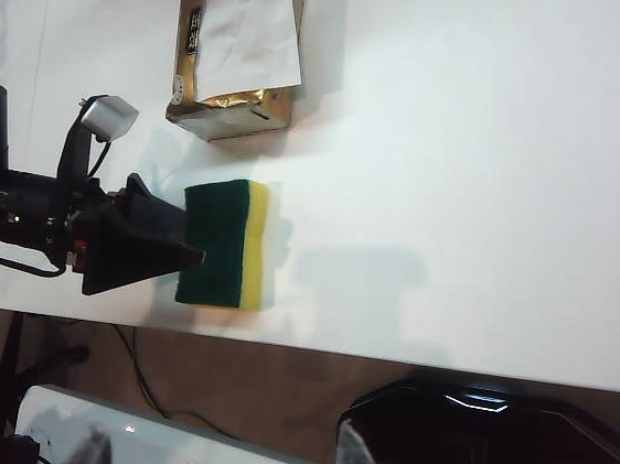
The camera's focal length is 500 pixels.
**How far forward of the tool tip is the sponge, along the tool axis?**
Around 29.4 cm

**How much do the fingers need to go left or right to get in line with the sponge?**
Left 3.5 cm

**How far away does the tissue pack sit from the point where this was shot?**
Around 38.4 cm

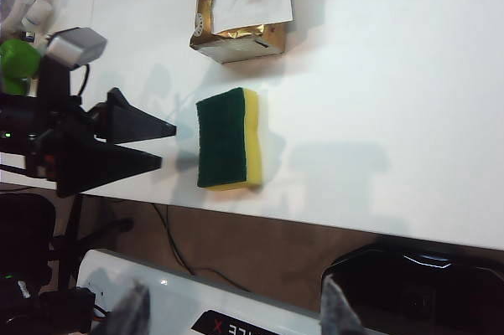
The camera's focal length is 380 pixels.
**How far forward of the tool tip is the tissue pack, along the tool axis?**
Around 31.8 cm

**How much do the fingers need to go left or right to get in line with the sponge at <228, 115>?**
Left 4.6 cm

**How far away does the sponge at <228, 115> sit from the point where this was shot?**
Around 41.3 cm

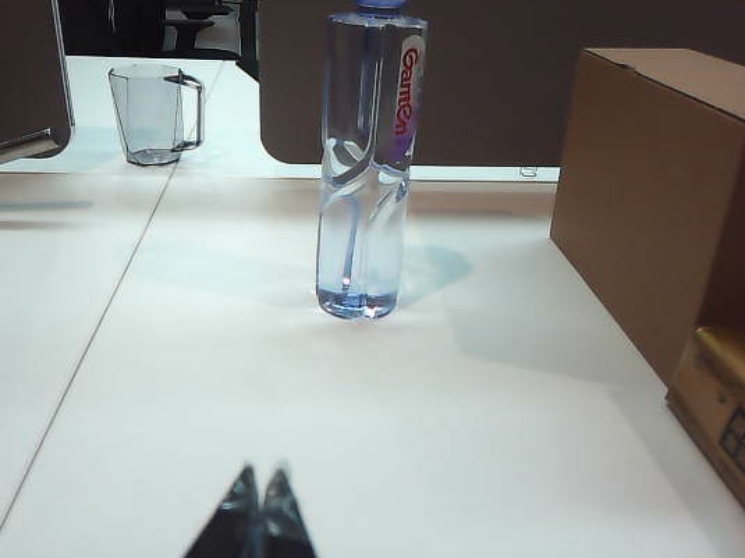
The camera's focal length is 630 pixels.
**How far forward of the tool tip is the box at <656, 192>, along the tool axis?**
Around 31.0 cm

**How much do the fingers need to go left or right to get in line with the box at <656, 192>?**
Right 22.0 cm

